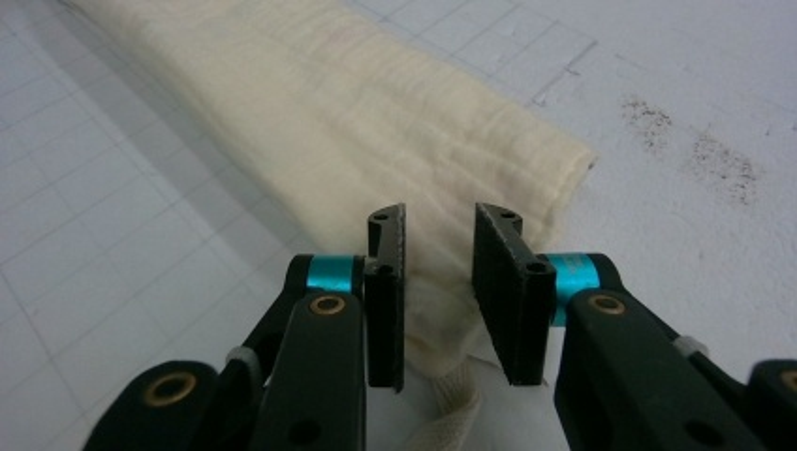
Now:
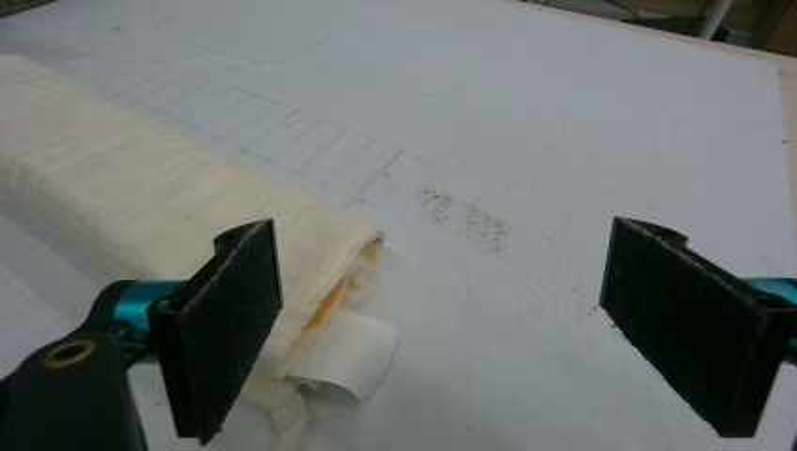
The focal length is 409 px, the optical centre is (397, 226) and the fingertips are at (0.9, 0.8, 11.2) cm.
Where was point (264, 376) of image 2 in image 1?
[427, 344]
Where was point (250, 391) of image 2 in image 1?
[411, 357]
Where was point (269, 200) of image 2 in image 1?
[433, 94]
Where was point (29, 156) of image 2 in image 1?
[141, 6]
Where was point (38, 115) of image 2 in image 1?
out of view
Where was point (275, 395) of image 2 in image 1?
[439, 363]
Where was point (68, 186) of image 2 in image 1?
[188, 54]
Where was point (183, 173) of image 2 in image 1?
[317, 51]
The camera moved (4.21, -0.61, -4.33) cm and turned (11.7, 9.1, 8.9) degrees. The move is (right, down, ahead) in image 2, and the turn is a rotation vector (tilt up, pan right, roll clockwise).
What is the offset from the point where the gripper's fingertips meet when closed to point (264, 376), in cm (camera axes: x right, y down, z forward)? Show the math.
In image 1: (427, 344)
Lens distortion: small
Without the rotation = (427, 344) rotated by (-11.7, -9.1, -8.9) degrees = (388, 439)
Shift in x = 388 − 264 = 124 px
Pixels from centre = 388 − 397 = -9 px
Depth = (focal length × move right − pixels from centre × move ahead) ÷ shift = (409 × 4.21 − (-9) × (-4.33)) ÷ 124 = (1721.89 − 38.97) ÷ 124 = 1682.92 ÷ 124 = 13.6 cm
Right of the camera = (x − centre x) × depth ÷ focal length = (264 − 397) × 13.6 ÷ 409 = -4.4 cm
Down from the camera = (y − centre y) × depth ÷ focal length = (376 − 226) × 13.6 ÷ 409 = 5.0 cm
Offset = (right, down, depth) − fingertips = (-4.4, 5.0, 13.6) − (0.9, 0.8, 11.2) = (-5.3, 4.2, 2.4) cm
Would the fingertips close on that exact spot? no
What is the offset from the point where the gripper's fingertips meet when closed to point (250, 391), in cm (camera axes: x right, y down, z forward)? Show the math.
In image 1: (411, 357)
Lens distortion: small
Without the rotation = (411, 357) rotated by (-11.7, -9.1, -8.9) degrees = (373, 458)
Shift in x = 373 − 250 = 123 px
Pixels from centre = 373 − 397 = -24 px
Depth = (focal length × move right − pixels from centre × move ahead) ÷ shift = (409 × 4.21 − (-24) × (-4.33)) ÷ 123 = (1721.89 − 103.92) ÷ 123 = 1617.97 ÷ 123 = 13.2 cm
Right of the camera = (x − centre x) × depth ÷ focal length = (250 − 397) × 13.2 ÷ 409 = -4.7 cm
Down from the camera = (y − centre y) × depth ÷ focal length = (391 − 226) × 13.2 ÷ 409 = 5.3 cm
Offset = (right, down, depth) − fingertips = (-4.7, 5.3, 13.2) − (0.9, 0.8, 11.2) = (-5.6, 4.5, 2.0) cm
Would the fingertips close on that exact spot? no
